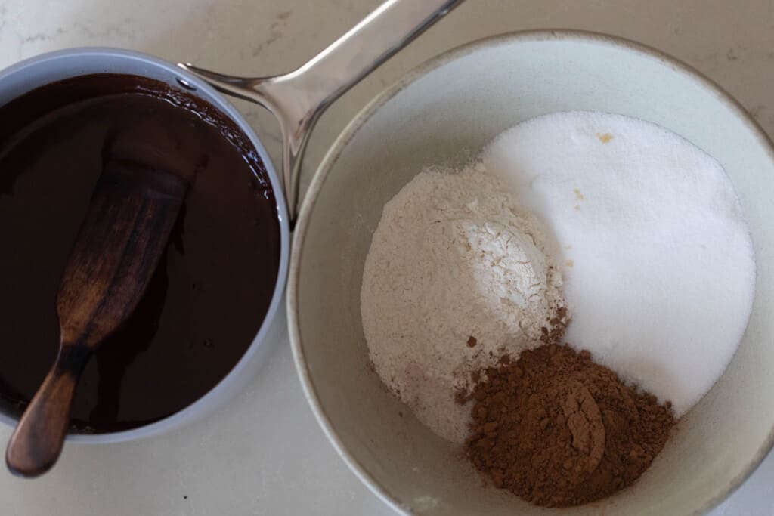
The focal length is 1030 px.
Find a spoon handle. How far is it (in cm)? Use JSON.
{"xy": [45, 418], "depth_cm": 44.8}
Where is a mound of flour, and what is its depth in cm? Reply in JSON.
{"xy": [453, 289], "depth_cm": 48.8}
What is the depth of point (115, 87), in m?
0.49
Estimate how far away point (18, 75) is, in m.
0.48
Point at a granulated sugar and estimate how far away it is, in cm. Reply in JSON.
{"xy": [637, 245], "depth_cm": 49.1}
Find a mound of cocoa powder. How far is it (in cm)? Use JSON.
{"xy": [561, 427], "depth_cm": 46.5}
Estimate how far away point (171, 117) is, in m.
0.49
